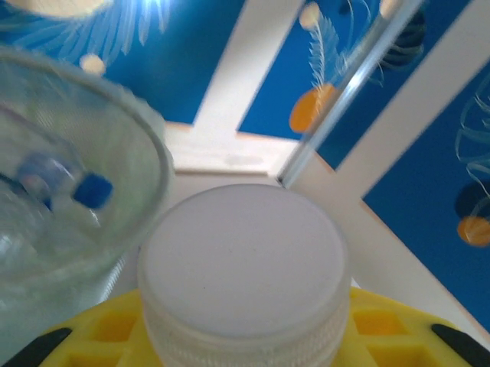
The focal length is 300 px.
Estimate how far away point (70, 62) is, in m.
0.480
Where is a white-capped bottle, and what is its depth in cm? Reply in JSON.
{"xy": [243, 260], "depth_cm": 6.1}
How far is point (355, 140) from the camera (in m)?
0.835
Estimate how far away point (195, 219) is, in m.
0.070
